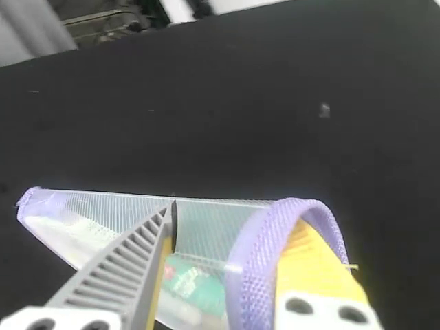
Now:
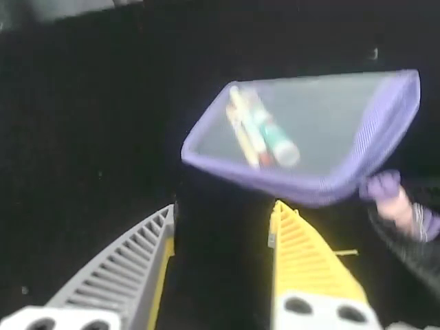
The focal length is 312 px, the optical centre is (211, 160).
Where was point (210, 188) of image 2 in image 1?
hidden
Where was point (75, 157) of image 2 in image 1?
out of view
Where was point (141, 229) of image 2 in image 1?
on the gripper
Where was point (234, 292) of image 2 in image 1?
out of view
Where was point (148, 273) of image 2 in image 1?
on the gripper
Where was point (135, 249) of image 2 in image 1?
on the gripper
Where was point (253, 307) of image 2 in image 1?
out of view
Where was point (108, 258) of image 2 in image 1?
on the gripper
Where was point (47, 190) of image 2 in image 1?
out of view
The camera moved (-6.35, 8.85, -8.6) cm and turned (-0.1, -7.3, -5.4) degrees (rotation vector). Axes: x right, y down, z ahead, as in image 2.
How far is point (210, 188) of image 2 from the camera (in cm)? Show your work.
Same point in image 1: hidden, so can't triangulate
Estimated depth ≈ 36.6 cm
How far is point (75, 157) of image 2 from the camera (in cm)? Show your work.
Same point in image 1: out of view, so can't triangulate
Estimated depth ≈ 36.6 cm
